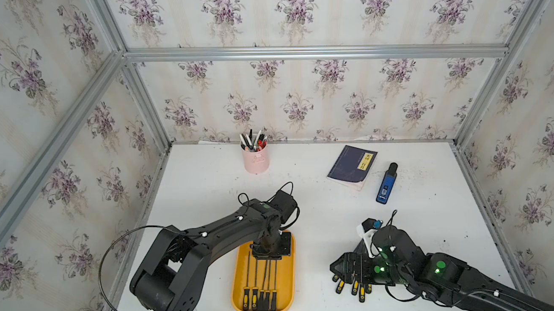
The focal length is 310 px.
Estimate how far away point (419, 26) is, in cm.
93.8
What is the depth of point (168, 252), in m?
0.515
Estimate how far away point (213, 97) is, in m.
1.109
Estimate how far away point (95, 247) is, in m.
0.833
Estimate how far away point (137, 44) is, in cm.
94.4
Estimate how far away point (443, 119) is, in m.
1.203
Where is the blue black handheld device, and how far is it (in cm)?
(387, 184), 106.0 cm
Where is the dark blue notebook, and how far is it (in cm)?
(351, 168), 113.1 cm
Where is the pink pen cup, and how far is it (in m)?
(260, 161), 1.069 m
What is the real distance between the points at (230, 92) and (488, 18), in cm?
84.6
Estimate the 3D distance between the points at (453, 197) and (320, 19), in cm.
73.5
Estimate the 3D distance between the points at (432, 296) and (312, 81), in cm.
78.2
